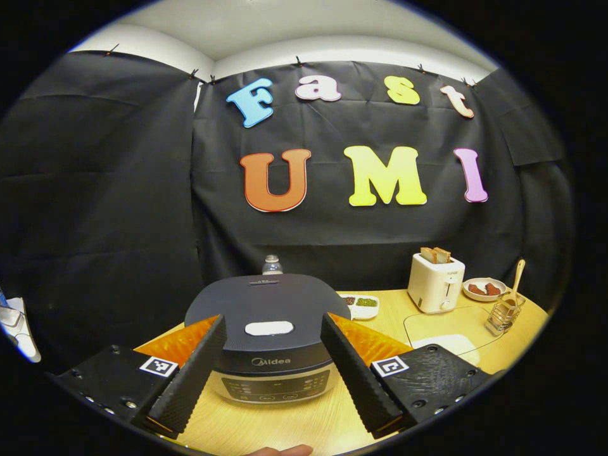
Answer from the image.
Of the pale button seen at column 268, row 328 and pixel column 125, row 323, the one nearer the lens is the pale button seen at column 268, row 328.
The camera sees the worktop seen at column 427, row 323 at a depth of 415 mm.
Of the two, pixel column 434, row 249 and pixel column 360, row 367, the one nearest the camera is pixel column 360, row 367.
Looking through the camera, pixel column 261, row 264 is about 851 mm away.
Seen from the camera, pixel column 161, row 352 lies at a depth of 68 mm.
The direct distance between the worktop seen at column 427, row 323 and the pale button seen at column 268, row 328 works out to 475 mm.
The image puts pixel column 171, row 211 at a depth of 744 mm.
